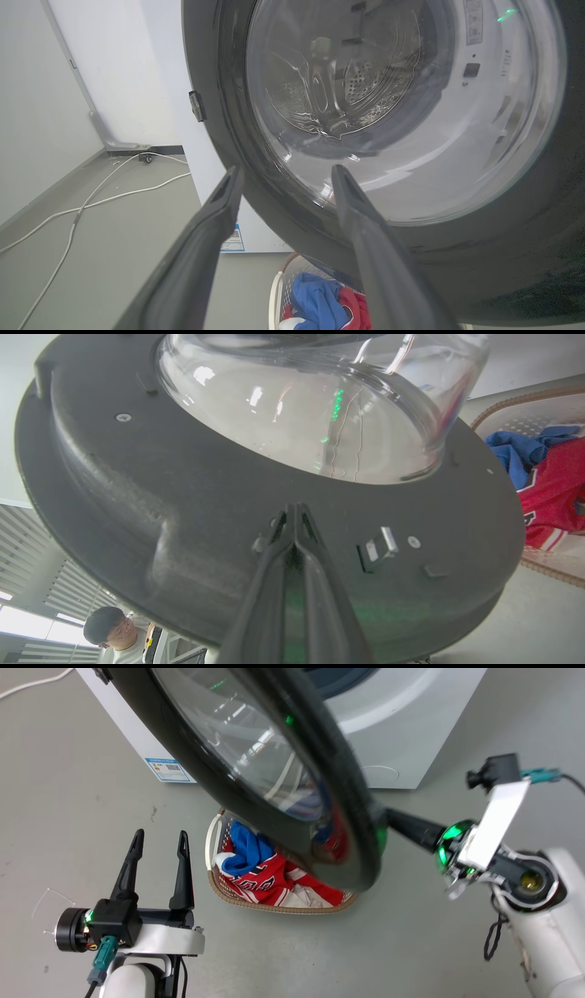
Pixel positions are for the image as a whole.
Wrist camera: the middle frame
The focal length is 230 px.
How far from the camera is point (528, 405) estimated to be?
0.325 metres

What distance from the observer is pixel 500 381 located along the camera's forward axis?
0.409 meters

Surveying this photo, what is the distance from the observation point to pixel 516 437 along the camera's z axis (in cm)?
35.4

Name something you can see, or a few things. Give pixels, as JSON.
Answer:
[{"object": "washing machine door", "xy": [191, 485]}]

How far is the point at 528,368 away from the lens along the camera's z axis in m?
0.354

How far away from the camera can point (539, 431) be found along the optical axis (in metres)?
0.359

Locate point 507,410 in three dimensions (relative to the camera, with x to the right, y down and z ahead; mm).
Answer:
(354, -140, 353)

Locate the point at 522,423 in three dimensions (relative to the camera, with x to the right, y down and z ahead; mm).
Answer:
(392, -122, 362)

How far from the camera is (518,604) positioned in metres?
0.407

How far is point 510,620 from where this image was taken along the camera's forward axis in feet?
1.364

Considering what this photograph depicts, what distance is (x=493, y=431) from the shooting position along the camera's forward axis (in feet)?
1.304
